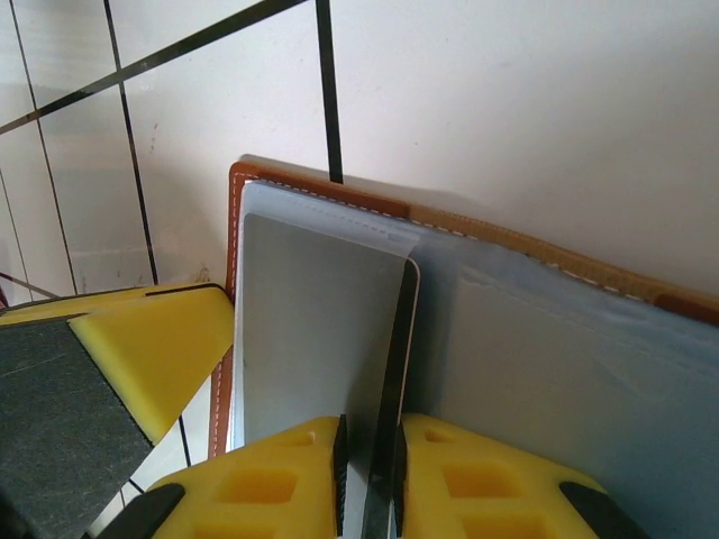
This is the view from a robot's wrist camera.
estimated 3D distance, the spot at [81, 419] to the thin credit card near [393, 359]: 73 millimetres
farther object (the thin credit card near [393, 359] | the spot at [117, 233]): the spot at [117, 233]
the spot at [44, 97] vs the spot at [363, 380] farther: the spot at [44, 97]
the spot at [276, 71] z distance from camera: 103 millimetres
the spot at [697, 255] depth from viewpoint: 59 millimetres
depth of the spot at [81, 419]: 101 millimetres
